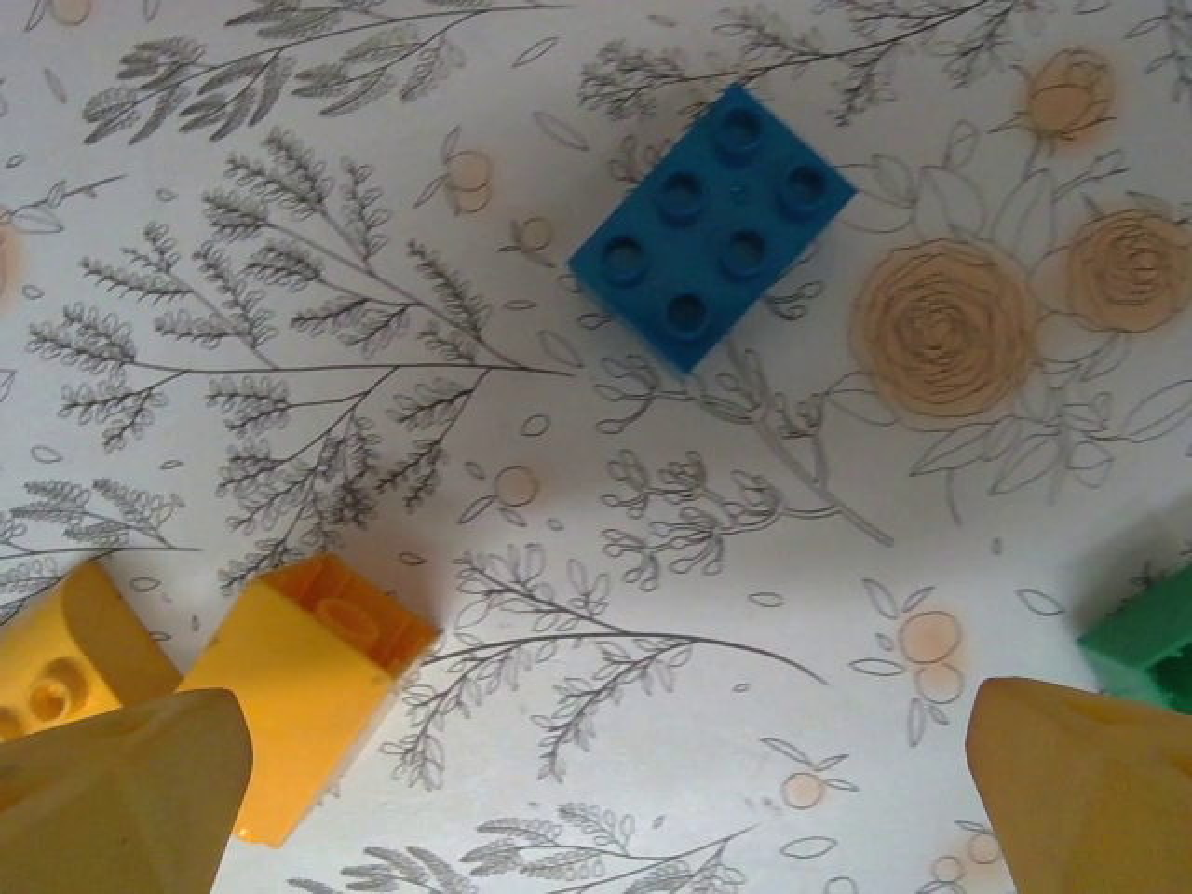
Query: Direction in the image for moving the green lego @ <1146, 641> to the blue lego @ <710, 207>? Answer up or down. Format: JSON
Result: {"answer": "up"}
Query: Compared with the blue lego @ <710, 207>, which side is the green lego @ <1146, 641> on in the image, left or right? Format: JSON
Result: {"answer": "right"}
Query: Estimate the width of the blue lego @ <710, 207>: is it above 3 inches? Format: JSON
Result: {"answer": false}
